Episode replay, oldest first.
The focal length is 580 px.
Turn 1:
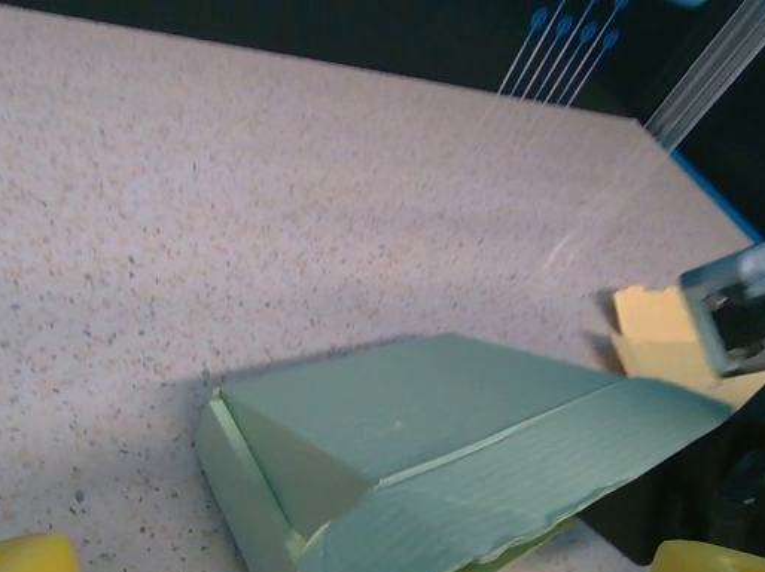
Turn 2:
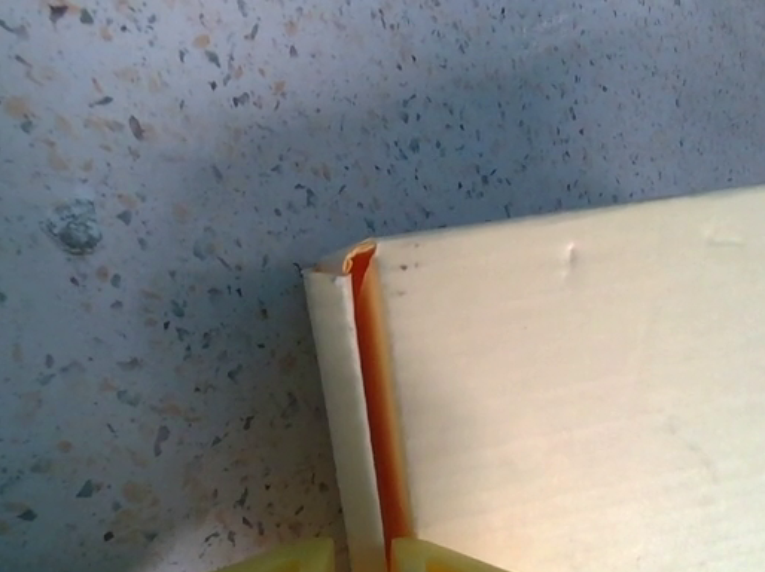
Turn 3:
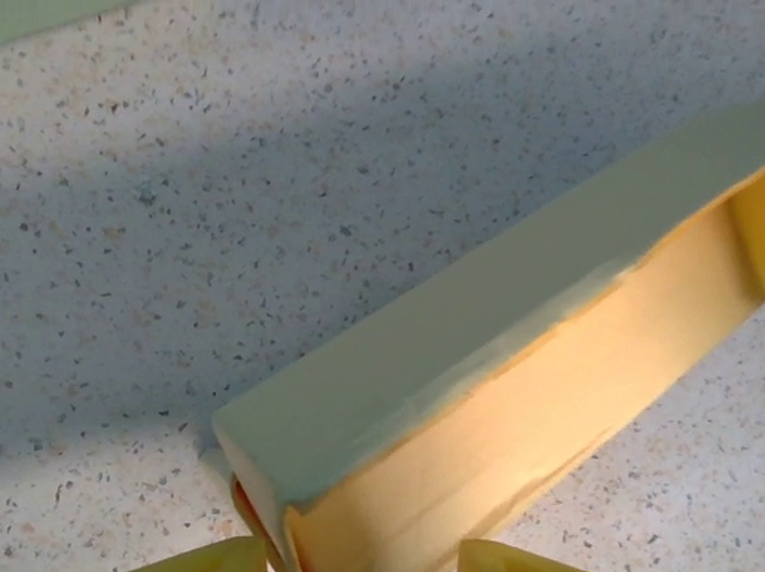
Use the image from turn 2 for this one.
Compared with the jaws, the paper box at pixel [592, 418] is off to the right.
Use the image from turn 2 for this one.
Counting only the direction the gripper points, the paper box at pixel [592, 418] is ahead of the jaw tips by 1.6 centimetres.
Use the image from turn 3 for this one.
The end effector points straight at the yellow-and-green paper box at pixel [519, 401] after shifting 3.0 centimetres right and 1.3 centimetres up.
